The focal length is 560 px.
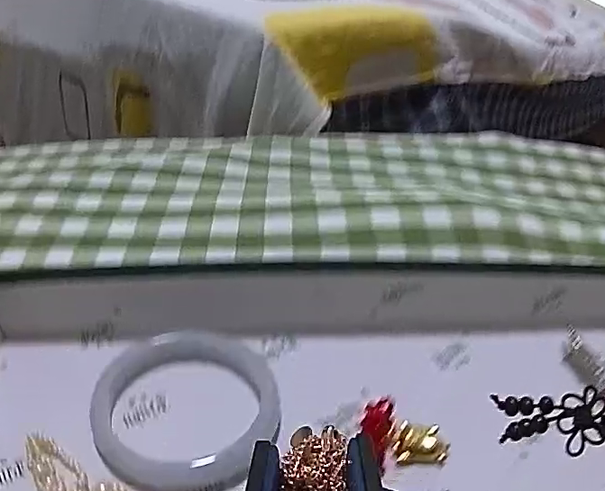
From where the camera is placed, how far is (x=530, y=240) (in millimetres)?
295

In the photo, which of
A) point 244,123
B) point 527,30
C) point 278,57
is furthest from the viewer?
point 527,30

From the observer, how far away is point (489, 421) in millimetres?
197

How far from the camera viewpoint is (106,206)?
32.0cm

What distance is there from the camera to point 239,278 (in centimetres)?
21.8

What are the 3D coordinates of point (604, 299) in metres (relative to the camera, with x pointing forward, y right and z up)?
(0.238, 0.145, -0.022)

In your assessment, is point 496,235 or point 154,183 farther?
point 154,183

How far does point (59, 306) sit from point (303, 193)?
16.7cm

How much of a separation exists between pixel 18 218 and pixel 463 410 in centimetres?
26.9

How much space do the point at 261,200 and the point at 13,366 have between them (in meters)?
0.17

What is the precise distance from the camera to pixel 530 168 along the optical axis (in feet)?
1.41

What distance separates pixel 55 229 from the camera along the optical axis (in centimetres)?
29.7

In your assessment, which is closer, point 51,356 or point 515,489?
point 515,489

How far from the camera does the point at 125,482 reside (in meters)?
0.17

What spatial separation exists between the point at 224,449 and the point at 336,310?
0.255 feet

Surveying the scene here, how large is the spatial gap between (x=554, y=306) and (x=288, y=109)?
11.80 inches

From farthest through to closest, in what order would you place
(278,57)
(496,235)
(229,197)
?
(278,57), (229,197), (496,235)

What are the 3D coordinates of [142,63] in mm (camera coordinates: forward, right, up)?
(591, -181, 211)

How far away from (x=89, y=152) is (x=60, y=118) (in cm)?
46.3

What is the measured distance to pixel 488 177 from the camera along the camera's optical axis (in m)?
0.41

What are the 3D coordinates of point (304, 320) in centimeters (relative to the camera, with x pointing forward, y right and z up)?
(22.9, 0.1, -3.1)

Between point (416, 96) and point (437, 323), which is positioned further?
point (416, 96)

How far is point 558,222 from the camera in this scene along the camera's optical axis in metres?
0.32
